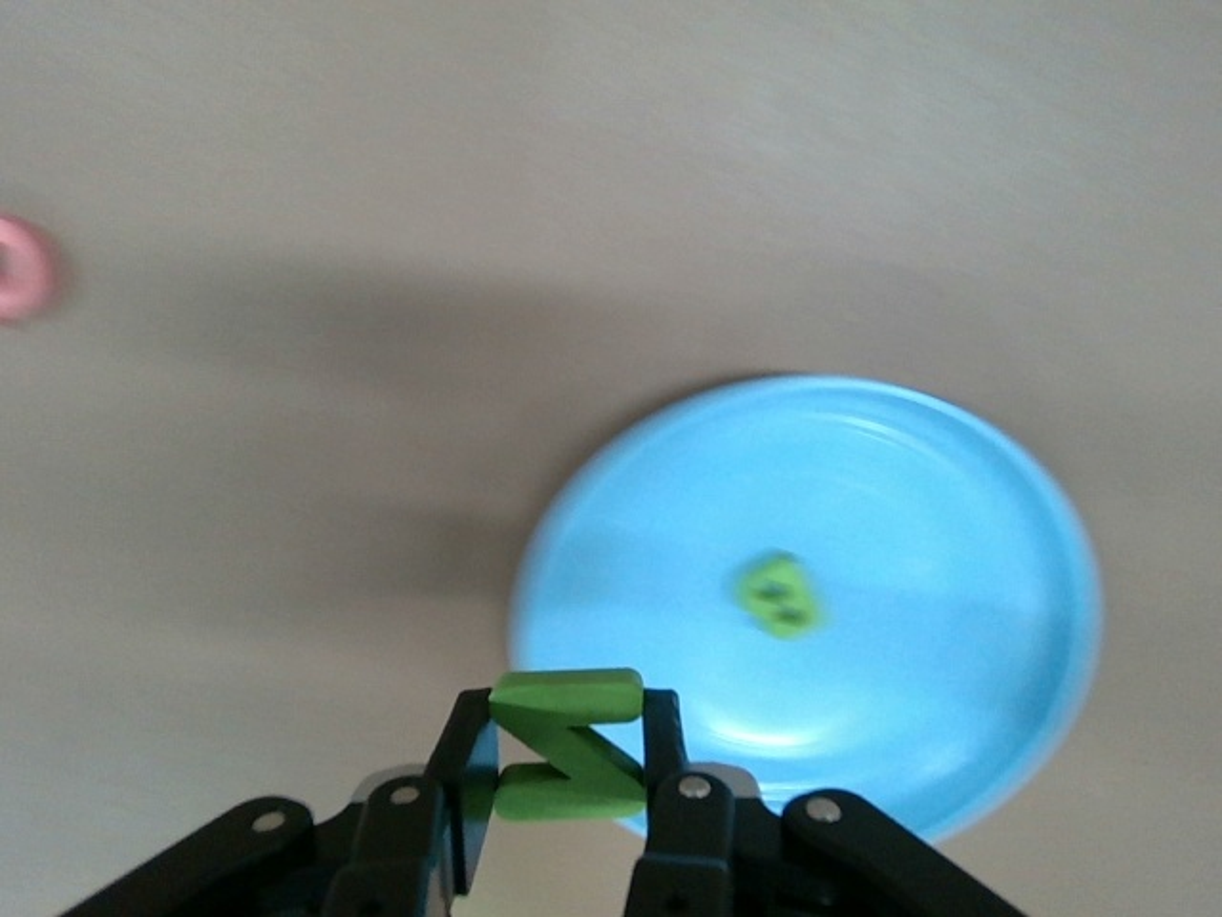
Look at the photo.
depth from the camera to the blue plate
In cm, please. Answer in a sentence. The z-distance from the camera to the blue plate is 27.2 centimetres.
